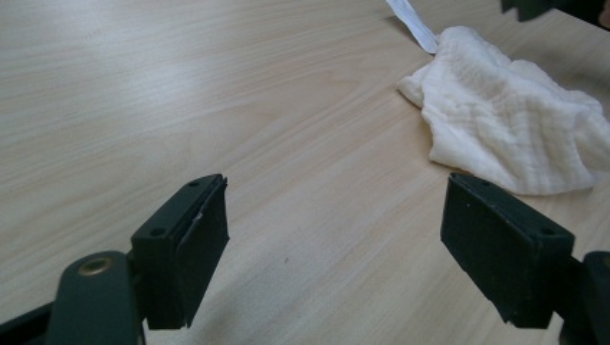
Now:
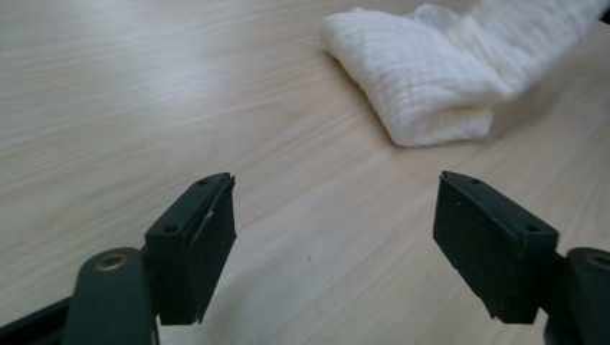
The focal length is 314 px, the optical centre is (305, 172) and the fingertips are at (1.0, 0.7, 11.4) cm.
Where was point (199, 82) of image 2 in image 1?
[171, 85]
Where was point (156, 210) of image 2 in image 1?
[127, 217]
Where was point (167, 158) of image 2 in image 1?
[138, 164]
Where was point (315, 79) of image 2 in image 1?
[291, 79]
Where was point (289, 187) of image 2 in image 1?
[266, 188]
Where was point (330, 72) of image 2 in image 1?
[307, 71]
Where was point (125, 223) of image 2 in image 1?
[94, 232]
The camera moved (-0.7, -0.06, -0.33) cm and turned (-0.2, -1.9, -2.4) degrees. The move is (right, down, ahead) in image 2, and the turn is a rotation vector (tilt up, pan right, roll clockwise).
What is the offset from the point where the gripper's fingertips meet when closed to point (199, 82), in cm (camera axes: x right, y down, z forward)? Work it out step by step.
In image 1: (171, 85)
Lens distortion: small
Corrected for the turn = (171, 85) rotated by (0.2, 1.9, 2.4) degrees = (187, 80)
Shift in x = 187 - 199 = -12 px
Pixels from centre = 187 - 305 = -118 px
Depth = (focal length × move right - pixels from centre × move ahead) / shift = (314 × (-0.7) - (-118) × (-0.33)) / (-12) = (-219.8 - 38.94) / (-12) = -258.74 / (-12) = 21.6 cm
Right of the camera = (x - centre x) × depth / focal length = (199 - 305) × 21.6 / 314 = -7.3 cm
Down from the camera = (y - centre y) × depth / focal length = (82 - 172) × 21.6 / 314 = -6.2 cm
From the fingertips = (right, down, depth) - fingertips = (-7.3, -6.2, 21.6) - (1.0, 0.7, 11.4) = (-8.3, -6.9, 10.2) cm
Would the fingertips close on that exact spot? no
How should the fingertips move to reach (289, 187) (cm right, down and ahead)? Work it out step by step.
In image 1: (266, 188)
Lens distortion: small
Corrected for the turn = (266, 188) rotated by (0.2, 1.9, 2.4) degrees = (276, 185)
Shift in x = 276 - 289 = -13 px
Pixels from centre = 276 - 305 = -29 px
Depth = (focal length × move right - pixels from centre × move ahead) / shift = (314 × (-0.7) - (-29) × (-0.33)) / (-13) = (-219.8 - 9.57) / (-13) = -229.37 / (-13) = 17.6 cm
Right of the camera = (x - centre x) × depth / focal length = (289 - 305) × 17.6 / 314 = -0.9 cm
Down from the camera = (y - centre y) × depth / focal length = (187 - 172) × 17.6 / 314 = 0.8 cm
From the fingertips = (right, down, depth) - fingertips = (-0.9, 0.8, 17.6) - (1.0, 0.7, 11.4) = (-1.9, 0.1, 6.2) cm
Would the fingertips close on that exact spot? no
